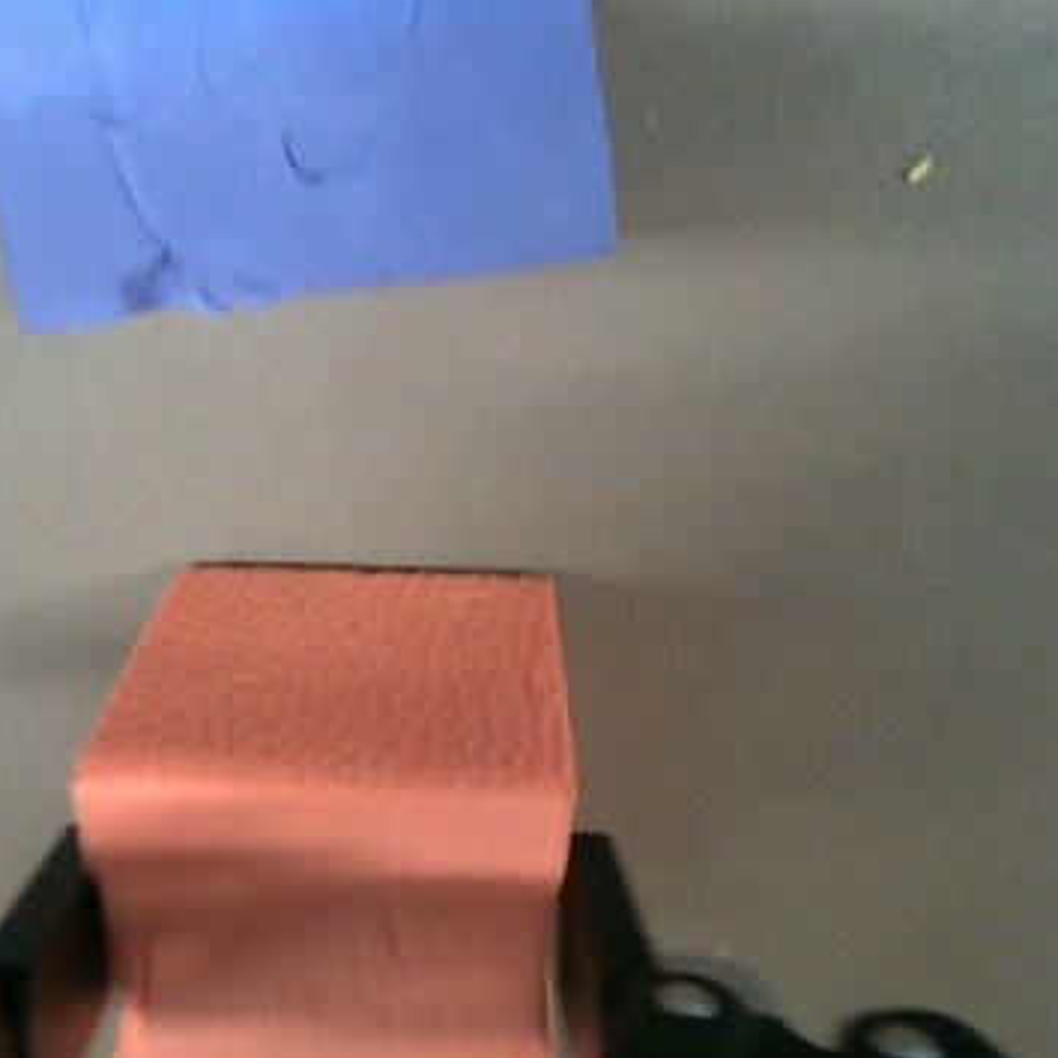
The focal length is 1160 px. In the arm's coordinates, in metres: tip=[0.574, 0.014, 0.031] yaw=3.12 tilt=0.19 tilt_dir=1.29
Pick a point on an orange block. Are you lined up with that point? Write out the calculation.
Orange block: at (342, 718)
Where the gripper would land: (337, 928)
Gap right in the picture ≈ 0.003 m
Gap up in the picture ≈ 0.037 m
Picture right, in the arm's axes = (cos(yaw), sin(yaw)) = (cos(3.12), sin(3.12)) = (-1.000, 0.022)
Picture up, in the arm's axes = (-sin(yaw), cos(yaw)) = (-0.022, -1.000)
Move = gap right × picture right + gap up × picture up = 0.003 × (-1.000, 0.022) + 0.037 × (-0.022, -1.000) = (-0.004, -0.037) m
Target = tip + move = (0.574, 0.014) + (-0.004, -0.037) = (0.570, -0.023) m
Distance to move = √((-0.004)² + (-0.037)²) = 0.037 m
Lined up (within 0.02 m)? 0.037 ≥ 0.02, so no
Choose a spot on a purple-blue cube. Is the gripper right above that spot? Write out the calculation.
Purple-blue cube: at (285, 31)
Where the gripper would land: (337, 928)
Gap right in the picture ≈ 0.001 m
Gap up in the picture ≈ 0.116 m
Picture right, in the arm's axes = (cos(yaw), sin(yaw)) = (cos(3.12), sin(3.12)) = (-1.000, 0.022)
Picture up, in the arm's axes = (-sin(yaw), cos(yaw)) = (-0.022, -1.000)
Move = gap right × picture right + gap up × picture up = 0.001 × (-1.000, 0.022) + 0.116 × (-0.022, -1.000) = (-0.004, -0.116) m
Target = tip + move = (0.574, 0.014) + (-0.004, -0.116) = (0.570, -0.102) m
Distance to move = √((-0.004)² + (-0.116)²) = 0.116 m
Lined up (within 0.02 m)? 0.116 ≥ 0.02, so no
